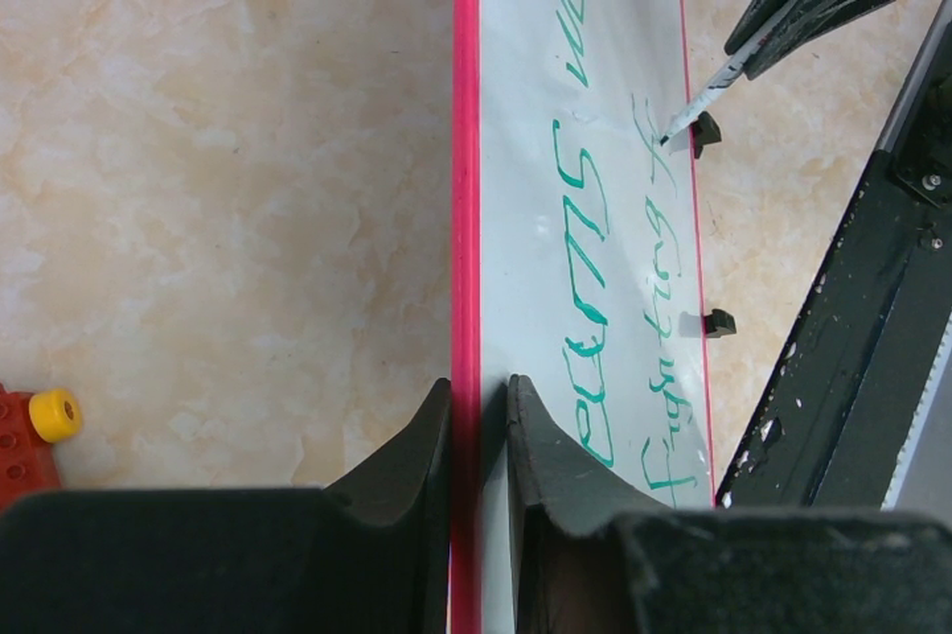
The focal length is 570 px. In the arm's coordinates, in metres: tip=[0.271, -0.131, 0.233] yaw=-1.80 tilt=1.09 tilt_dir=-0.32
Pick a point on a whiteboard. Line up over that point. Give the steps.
Whiteboard: pixel (591, 284)
Where the gripper would land: (483, 391)
Offset right in the picture ≈ 0.047 m
Offset up in the picture ≈ 0.043 m
Picture right, in the arm's axes = (cos(yaw), sin(yaw)) = (cos(-1.80), sin(-1.80)) = (-0.227, -0.974)
Picture up, in the arm's axes = (-sin(yaw), cos(yaw)) = (0.974, -0.227)
Move = offset right × picture right + offset up × picture up = 0.047 × (-0.227, -0.974) + 0.043 × (0.974, -0.227) = (0.031, -0.056) m
New position = tip + move = (0.271, -0.131) + (0.031, -0.056) = (0.302, -0.187) m
Length of the move = √(0.031² + (-0.056)²) = 0.064 m
Lined up to begin with (within 0.02 m)? 0.064 ≥ 0.02, so no
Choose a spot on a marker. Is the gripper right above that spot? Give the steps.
Marker: pixel (731, 69)
Where the gripper would land: (483, 391)
Offset right in the picture ≈ 0.144 m
Offset up in the picture ≈ 0.174 m
Picture right, in the arm's axes = (cos(yaw), sin(yaw)) = (cos(-1.80), sin(-1.80)) = (-0.227, -0.974)
Picture up, in the arm's axes = (-sin(yaw), cos(yaw)) = (0.974, -0.227)
Move = offset right × picture right + offset up × picture up = 0.144 × (-0.227, -0.974) + 0.174 × (0.974, -0.227) = (0.137, -0.180) m
New position = tip + move = (0.271, -0.131) + (0.137, -0.180) = (0.408, -0.311) m
Length of the move = √(0.137² + (-0.180)²) = 0.226 m
Lined up (within 0.02 m)? 0.226 ≥ 0.02, so no
